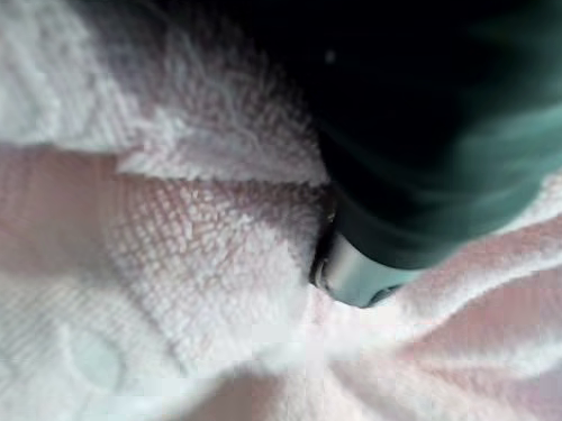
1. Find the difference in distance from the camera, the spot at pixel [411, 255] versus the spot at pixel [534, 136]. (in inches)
~1.0 inches.
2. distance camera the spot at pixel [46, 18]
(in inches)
~2.7 inches.
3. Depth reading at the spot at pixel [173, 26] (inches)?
~3.0 inches.
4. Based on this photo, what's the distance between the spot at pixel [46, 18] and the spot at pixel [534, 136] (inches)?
~3.7 inches.
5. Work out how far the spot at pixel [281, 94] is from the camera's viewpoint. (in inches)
~3.3 inches.
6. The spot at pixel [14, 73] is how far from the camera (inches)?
~2.8 inches.
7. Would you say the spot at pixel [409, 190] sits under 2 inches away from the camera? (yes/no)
No.
